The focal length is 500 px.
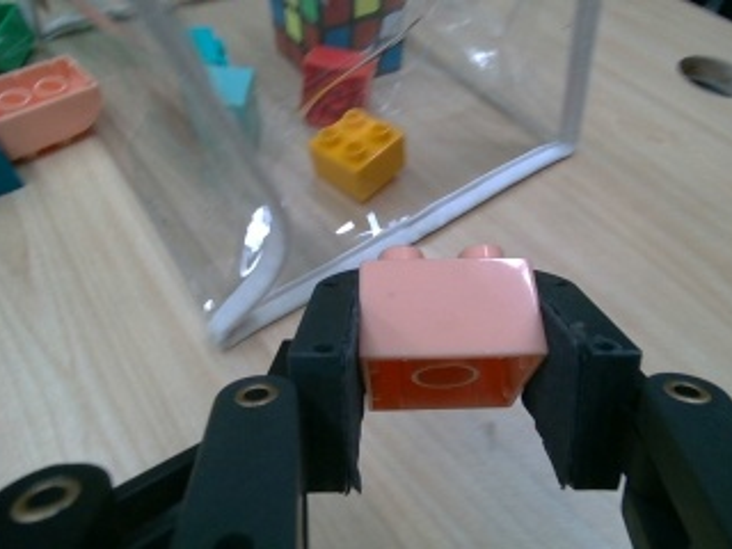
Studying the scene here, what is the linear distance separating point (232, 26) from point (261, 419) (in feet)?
1.03

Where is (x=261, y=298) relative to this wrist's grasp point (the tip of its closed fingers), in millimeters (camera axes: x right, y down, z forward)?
(-52, 0, 63)

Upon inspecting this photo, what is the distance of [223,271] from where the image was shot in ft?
0.67

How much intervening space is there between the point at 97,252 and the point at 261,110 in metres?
0.11

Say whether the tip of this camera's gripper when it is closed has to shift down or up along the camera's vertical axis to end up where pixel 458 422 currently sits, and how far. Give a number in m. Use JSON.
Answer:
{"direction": "down", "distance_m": 0.042}

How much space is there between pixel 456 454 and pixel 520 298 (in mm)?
93

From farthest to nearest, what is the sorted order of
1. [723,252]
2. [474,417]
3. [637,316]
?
[723,252] > [637,316] > [474,417]

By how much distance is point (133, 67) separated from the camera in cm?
28.6

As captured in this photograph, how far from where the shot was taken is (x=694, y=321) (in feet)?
0.64

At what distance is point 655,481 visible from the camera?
0.06 metres

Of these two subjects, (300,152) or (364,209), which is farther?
(300,152)

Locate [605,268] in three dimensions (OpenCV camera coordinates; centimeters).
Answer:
(10.5, -0.3, 21.1)

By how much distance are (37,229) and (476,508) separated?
0.661ft

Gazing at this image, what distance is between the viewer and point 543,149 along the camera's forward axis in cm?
24.9

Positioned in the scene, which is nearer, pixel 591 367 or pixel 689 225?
pixel 591 367

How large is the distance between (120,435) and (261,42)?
0.24 metres

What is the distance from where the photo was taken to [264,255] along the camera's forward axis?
171mm

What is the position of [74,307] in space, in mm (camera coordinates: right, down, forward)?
(-108, 12, 191)

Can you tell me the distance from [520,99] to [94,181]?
227mm

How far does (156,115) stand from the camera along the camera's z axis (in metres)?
0.26

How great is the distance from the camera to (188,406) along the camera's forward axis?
170 millimetres

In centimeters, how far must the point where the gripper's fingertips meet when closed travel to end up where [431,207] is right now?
11.4

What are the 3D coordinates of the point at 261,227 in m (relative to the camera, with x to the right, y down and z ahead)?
(-0.045, -0.020, 0.219)

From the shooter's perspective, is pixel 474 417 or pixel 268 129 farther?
pixel 268 129

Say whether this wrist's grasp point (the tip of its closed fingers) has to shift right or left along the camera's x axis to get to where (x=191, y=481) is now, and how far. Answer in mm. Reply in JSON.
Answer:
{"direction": "left", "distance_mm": 35}

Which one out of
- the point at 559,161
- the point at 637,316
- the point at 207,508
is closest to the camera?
the point at 207,508

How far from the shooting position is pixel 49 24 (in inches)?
11.61
